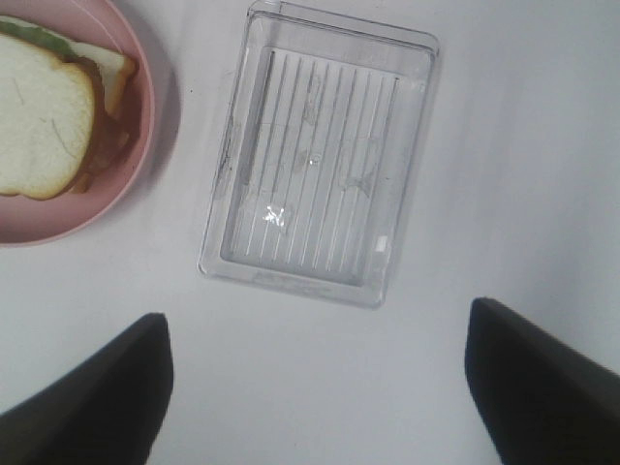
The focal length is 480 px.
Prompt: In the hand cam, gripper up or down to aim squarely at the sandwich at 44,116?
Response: up

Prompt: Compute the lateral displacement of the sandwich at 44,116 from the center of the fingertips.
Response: 17.0 cm to the left

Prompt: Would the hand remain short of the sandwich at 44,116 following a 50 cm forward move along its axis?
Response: no

